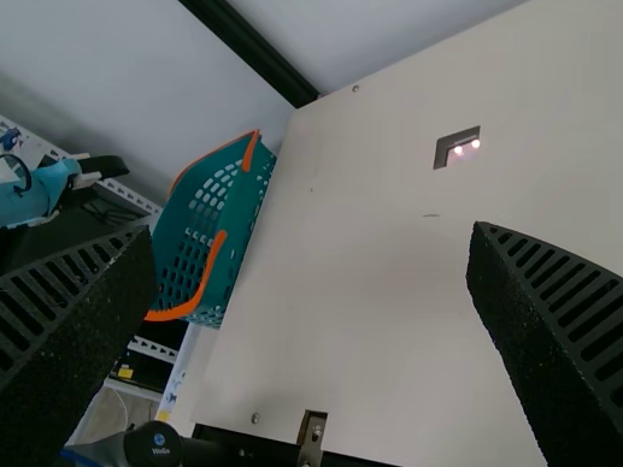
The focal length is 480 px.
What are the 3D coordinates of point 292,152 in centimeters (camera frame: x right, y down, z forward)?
(-3.4, -14.9, 87.8)

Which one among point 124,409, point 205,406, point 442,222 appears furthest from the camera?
point 124,409

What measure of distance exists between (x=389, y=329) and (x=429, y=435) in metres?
0.127

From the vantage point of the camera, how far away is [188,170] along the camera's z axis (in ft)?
3.460

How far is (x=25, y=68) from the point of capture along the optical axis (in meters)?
1.148

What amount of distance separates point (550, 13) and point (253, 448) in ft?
2.191

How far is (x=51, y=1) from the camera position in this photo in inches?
37.00

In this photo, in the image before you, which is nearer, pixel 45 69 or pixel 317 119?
pixel 317 119

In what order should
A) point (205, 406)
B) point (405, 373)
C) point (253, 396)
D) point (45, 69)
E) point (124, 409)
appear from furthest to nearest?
point (124, 409), point (45, 69), point (205, 406), point (253, 396), point (405, 373)

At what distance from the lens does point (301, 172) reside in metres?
0.822

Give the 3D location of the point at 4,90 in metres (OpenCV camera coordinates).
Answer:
(-0.788, -0.367, 1.263)

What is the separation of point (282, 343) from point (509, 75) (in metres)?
0.459

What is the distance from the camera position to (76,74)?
3.668 feet

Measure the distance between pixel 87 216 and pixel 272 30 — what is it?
80.6 centimetres

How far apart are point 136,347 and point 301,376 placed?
2.941 feet

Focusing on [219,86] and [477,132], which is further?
[219,86]

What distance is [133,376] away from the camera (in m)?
1.501

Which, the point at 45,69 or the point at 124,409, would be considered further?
the point at 124,409

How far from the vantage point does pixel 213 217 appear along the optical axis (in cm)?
107.6

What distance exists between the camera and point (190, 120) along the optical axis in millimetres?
1160

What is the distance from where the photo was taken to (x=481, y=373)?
428 millimetres

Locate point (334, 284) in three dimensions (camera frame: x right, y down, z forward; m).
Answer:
(0.031, 0.068, 0.630)

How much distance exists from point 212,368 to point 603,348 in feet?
2.337
